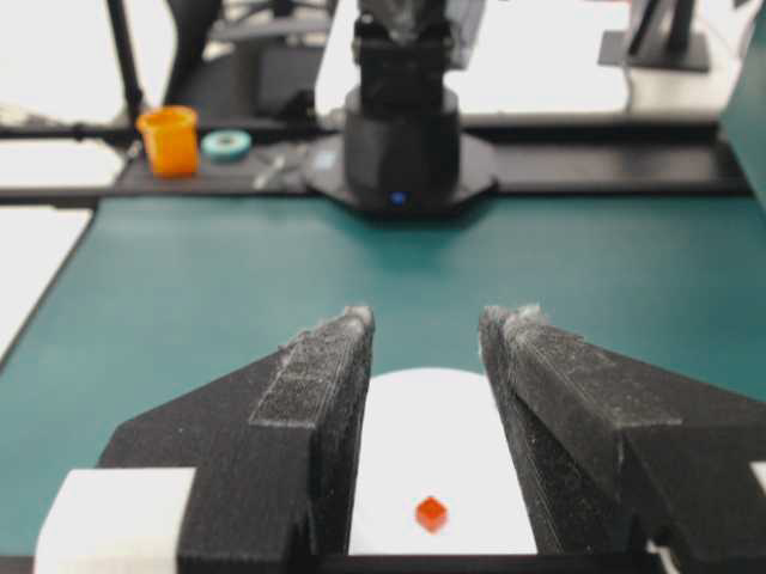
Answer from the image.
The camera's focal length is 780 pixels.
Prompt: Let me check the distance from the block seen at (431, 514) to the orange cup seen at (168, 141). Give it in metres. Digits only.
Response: 0.471

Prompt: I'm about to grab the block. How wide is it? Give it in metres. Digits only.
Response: 0.018

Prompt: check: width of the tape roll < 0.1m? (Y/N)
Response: Y

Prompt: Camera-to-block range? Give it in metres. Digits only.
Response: 0.428

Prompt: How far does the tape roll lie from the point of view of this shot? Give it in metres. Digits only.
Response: 0.796

